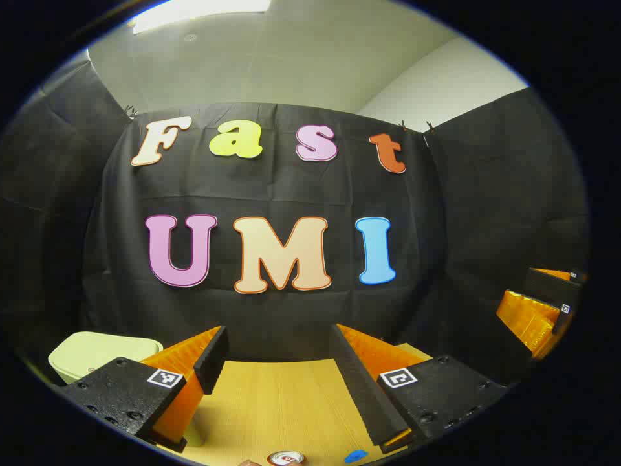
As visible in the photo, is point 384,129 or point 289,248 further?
point 384,129

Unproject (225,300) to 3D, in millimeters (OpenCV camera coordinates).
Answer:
(-280, 261, 612)

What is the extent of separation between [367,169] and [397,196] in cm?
17.7

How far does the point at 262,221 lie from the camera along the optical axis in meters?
0.669

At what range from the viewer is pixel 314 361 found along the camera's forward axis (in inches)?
24.85

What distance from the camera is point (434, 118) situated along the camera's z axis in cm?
89.8

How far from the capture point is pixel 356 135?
2.677 feet

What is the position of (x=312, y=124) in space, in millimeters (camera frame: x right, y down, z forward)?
(24, -542, 789)

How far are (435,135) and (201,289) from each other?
1395mm

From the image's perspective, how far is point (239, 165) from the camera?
69.5 centimetres

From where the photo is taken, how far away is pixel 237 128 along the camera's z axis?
0.726m

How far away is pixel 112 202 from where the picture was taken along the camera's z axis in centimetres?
54.0

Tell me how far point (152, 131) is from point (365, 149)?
3.215ft

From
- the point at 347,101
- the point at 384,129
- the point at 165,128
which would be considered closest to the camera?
the point at 165,128

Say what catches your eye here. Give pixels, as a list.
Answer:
- light wooden table [270,401]

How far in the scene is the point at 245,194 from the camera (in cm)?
68.0

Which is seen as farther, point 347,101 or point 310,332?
point 347,101

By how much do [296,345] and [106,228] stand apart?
94.0cm
